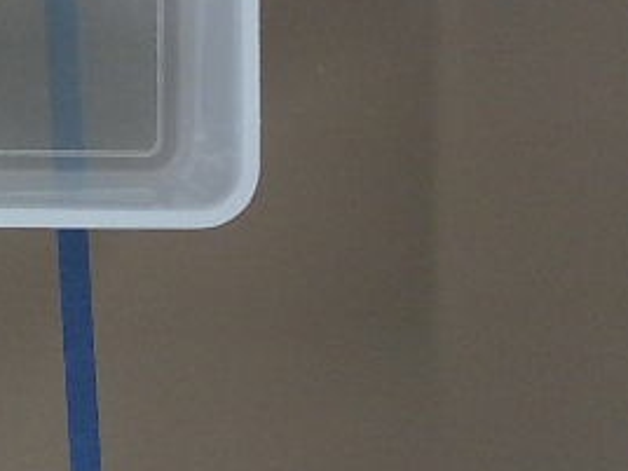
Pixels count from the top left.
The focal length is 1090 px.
point (212,148) depth:
29.9cm
estimated depth of point (458,188):
37.7cm
point (188,87) depth from viewpoint:
33.9cm
point (331,15) depth value:
36.3cm
camera range to point (415,385):
37.9cm
